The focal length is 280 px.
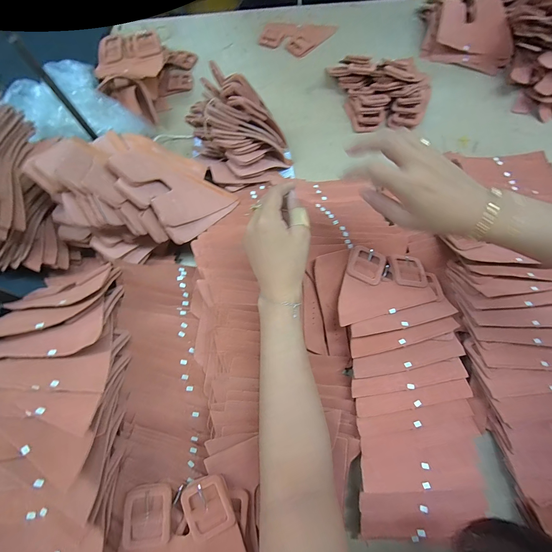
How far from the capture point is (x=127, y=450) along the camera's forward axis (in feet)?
1.018

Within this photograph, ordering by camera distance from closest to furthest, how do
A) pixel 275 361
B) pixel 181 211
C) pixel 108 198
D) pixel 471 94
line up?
pixel 275 361 → pixel 108 198 → pixel 181 211 → pixel 471 94

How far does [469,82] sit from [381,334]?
21.66 inches

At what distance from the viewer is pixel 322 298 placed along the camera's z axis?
0.375 meters

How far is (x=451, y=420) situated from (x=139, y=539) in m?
0.366

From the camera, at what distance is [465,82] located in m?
0.543

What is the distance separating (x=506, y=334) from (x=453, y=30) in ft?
1.938

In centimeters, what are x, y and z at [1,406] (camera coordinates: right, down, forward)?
(-27.5, 13.0, 27.7)

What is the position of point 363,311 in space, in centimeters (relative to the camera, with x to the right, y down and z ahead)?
(11.3, 4.6, 35.8)

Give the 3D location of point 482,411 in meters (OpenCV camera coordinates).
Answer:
(0.267, 0.176, 0.359)

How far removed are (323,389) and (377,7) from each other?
83.6 centimetres

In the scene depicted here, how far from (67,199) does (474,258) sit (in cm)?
52.2

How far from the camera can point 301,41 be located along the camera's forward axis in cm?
59.3

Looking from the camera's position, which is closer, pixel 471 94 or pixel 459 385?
pixel 459 385

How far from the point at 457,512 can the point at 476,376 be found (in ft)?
0.505

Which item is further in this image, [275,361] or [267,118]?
[267,118]

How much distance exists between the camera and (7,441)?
0.871 ft

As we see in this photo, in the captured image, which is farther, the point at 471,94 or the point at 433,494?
the point at 471,94

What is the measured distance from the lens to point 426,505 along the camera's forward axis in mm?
307

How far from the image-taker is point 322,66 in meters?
0.575

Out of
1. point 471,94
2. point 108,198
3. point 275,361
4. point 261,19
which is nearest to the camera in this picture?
point 275,361

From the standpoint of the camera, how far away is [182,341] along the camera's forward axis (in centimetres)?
36.4

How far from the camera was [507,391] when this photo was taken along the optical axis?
13.39 inches
